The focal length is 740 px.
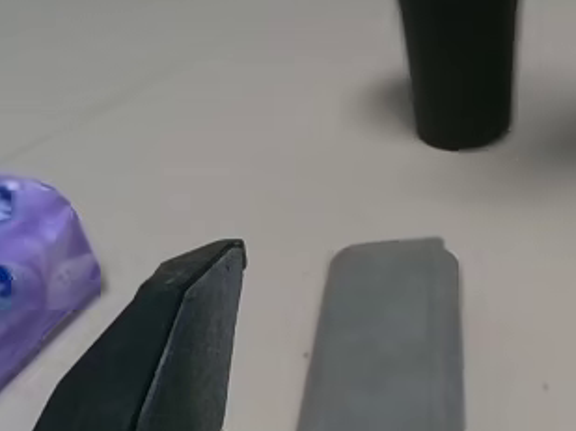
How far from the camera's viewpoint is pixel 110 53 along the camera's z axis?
64.7 centimetres

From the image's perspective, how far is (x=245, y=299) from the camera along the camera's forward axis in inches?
13.84

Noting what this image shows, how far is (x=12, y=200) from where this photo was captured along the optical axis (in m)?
0.339

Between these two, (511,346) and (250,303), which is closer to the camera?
(511,346)

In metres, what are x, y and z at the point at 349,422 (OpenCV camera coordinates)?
(0.021, 0.069, 0.245)

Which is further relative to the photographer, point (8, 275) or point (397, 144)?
point (397, 144)

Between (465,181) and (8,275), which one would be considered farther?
(465,181)

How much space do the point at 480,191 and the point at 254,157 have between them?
0.145 metres

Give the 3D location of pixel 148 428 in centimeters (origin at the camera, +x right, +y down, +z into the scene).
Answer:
(-1.5, 2.3, 8.2)

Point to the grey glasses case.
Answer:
(383,381)

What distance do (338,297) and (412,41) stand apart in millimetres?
170

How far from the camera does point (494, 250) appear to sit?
1.134 feet

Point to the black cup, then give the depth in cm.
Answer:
[455, 32], 37.7 cm

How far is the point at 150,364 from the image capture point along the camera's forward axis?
0.289ft

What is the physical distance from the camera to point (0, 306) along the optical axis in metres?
0.321

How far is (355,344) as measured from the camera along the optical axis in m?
0.275

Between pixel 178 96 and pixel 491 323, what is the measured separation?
1.073 ft

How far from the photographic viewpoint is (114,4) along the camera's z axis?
0.763 m

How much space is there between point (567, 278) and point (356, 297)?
0.332 feet
